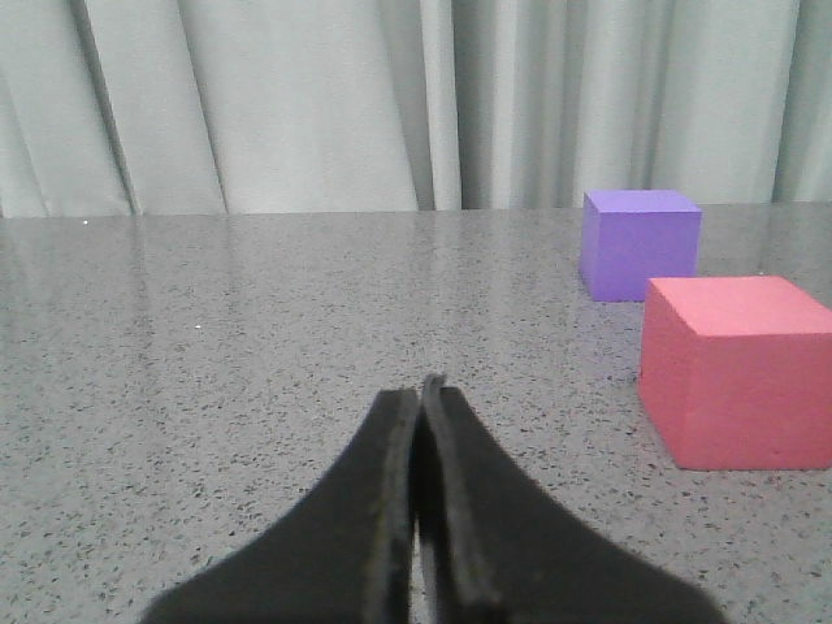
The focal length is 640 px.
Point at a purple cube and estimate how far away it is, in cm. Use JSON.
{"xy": [640, 242], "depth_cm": 39.9}
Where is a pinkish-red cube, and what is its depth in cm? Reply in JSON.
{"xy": [740, 371], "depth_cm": 23.7}
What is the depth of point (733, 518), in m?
0.23
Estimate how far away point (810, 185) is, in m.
0.63
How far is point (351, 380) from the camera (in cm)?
32.9
